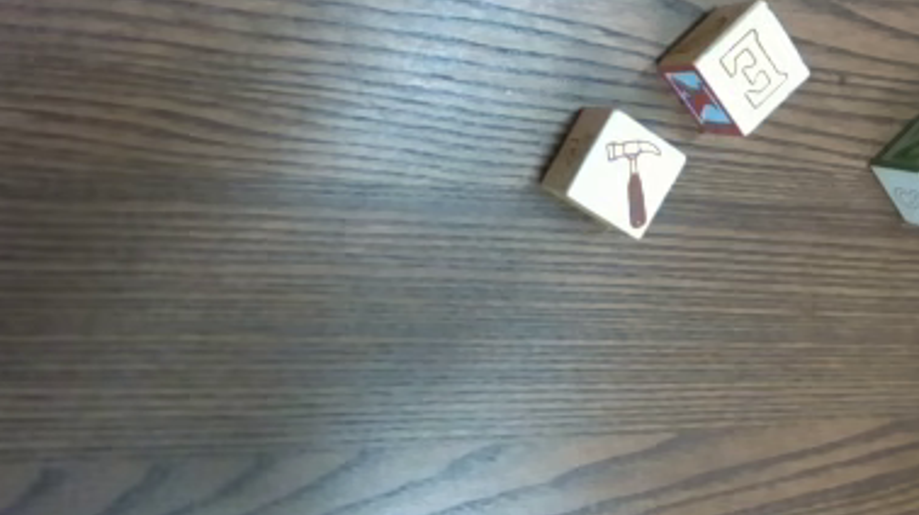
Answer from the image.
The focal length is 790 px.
[request] Assuming the camera doesn't move, which way should the hammer block at (613, 168) be pushed sideways so it sits in the horizontal centre of the image?
[reply] left
[request] Does the hammer block at (613, 168) measure wider than 60 millimetres? True or false?
[reply] false
